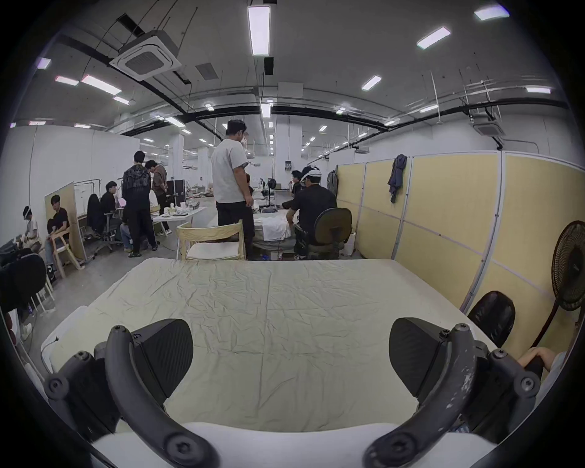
distance from camera to pixel (x=389, y=289)? No need to be exact.
I'd say 888 millimetres.

What's the depth of pixel (x=262, y=236) in this frame? No need to be exact.
Estimated at 2307 millimetres.

Range to pixel (x=364, y=341)? No need to be exact.
I'd say 558 millimetres.

From this vantage point, how far off is pixel (x=357, y=236)? No need to be exact.
Its depth is about 2836 millimetres.

Where along the depth axis is pixel (x=381, y=165), counting from the camera? No need to be exact.
Pixel (x=381, y=165) sits about 2045 millimetres away.

Tell me the distance from the viewpoint to pixel (x=439, y=179). No need to be exact.
Estimated at 1095 millimetres.

Given 2000 millimetres, is pixel (x=317, y=276) nearer the camera than that? True or false?
True

